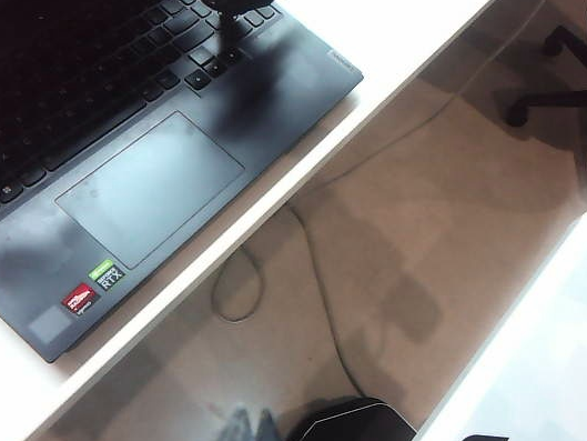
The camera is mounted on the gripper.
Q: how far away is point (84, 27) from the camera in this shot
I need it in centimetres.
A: 43.3 centimetres.
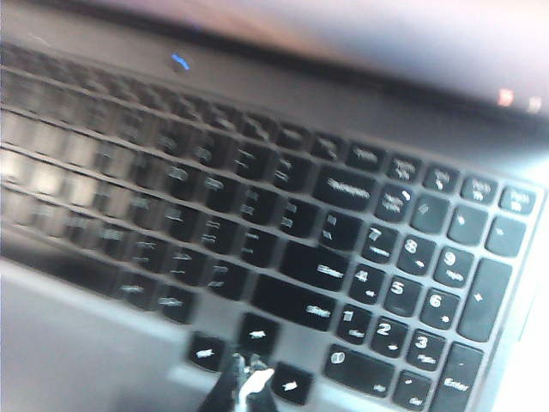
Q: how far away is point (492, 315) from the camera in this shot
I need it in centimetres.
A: 16.1 centimetres.
